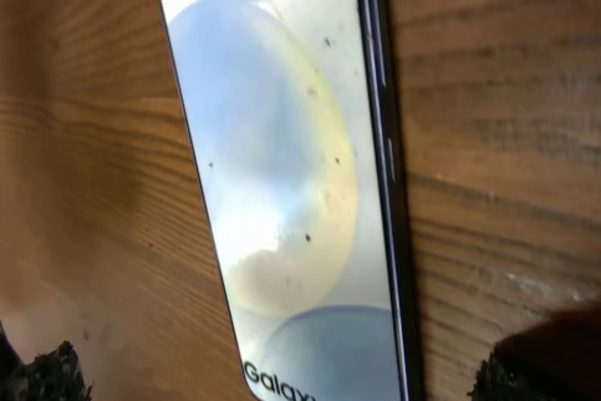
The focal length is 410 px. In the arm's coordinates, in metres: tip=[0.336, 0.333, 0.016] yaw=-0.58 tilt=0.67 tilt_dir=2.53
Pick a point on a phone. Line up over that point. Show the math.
Phone: pixel (281, 64)
Where the gripper would land: (350, 318)
Offset right in the picture ≈ -0.024 m
Offset up in the picture ≈ 0.066 m
Picture right, in the arm's axes = (cos(yaw), sin(yaw)) = (cos(-0.58), sin(-0.58)) = (0.836, -0.548)
Picture up, in the arm's axes = (-sin(yaw), cos(yaw)) = (0.548, 0.836)
Move = offset right × picture right + offset up × picture up = -0.024 × (0.836, -0.548) + 0.066 × (0.548, 0.836) = (0.016, 0.068) m
Goal = tip + move = (0.336, 0.333) + (0.016, 0.068) = (0.352, 0.401) m
Length of the move = √(0.016² + 0.068²) = 0.070 m
Already lined up (within 0.02 m)? 0.070 ≥ 0.02, so no
